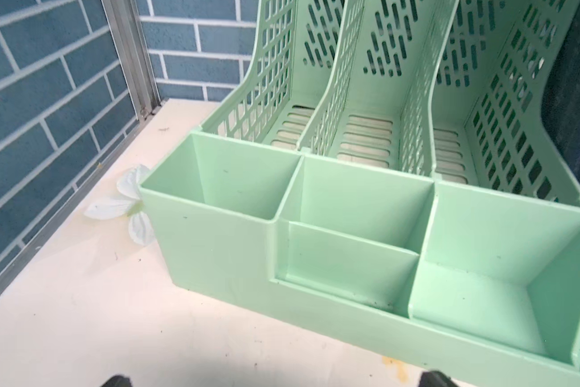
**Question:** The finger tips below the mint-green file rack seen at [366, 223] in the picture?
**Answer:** Yes.

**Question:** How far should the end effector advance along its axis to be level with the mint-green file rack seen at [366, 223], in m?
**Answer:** The mint-green file rack seen at [366, 223] is 0.12 meters ahead.

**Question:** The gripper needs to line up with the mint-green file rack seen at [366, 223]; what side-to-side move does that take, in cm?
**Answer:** It comes to 6 centimeters to the right.

